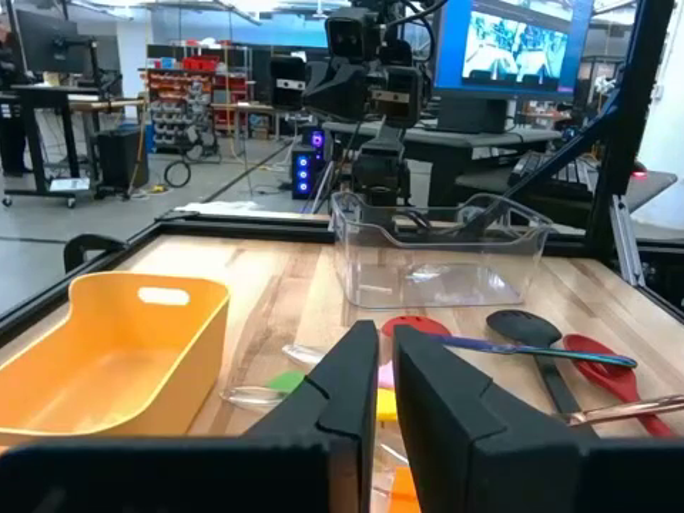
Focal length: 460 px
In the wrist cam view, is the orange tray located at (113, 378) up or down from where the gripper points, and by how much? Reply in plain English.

You need 0.177 meters down.

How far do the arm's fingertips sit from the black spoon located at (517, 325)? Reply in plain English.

It measures 0.450 meters.

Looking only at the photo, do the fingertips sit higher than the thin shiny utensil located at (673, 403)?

Yes.

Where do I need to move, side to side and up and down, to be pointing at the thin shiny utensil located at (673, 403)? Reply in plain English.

The move is 0.261 meters to the right and 0.184 meters down.

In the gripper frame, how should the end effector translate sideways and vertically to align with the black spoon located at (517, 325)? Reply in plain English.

The in-plane displacement from the gripper axis to the black spoon located at (517, 325) amounts to 0.184 meters to the right and 0.189 meters down.

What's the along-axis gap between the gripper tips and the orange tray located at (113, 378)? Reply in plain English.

Roughly 0.242 meters.

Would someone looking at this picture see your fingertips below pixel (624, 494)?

No.

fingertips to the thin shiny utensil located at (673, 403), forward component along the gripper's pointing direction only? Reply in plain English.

Still 0.217 meters.

